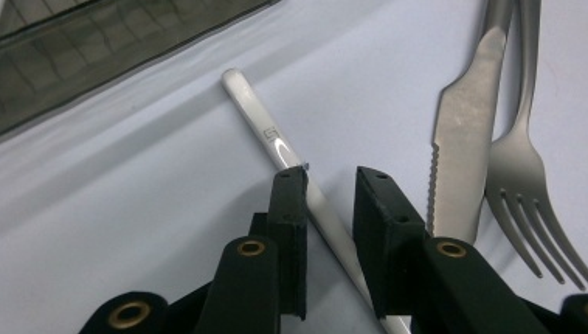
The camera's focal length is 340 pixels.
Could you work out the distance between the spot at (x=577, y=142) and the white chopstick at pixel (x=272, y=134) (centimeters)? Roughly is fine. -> Straight line: 12 centimeters.
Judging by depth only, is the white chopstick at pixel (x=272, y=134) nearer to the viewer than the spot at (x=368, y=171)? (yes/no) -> no
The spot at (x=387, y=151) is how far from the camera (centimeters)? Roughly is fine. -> Around 13 centimeters.
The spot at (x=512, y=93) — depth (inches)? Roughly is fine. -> About 5 inches from the camera.
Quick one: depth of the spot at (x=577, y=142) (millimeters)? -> The spot at (x=577, y=142) sits about 131 millimeters away.
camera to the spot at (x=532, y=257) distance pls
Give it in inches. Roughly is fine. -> That's 4 inches.
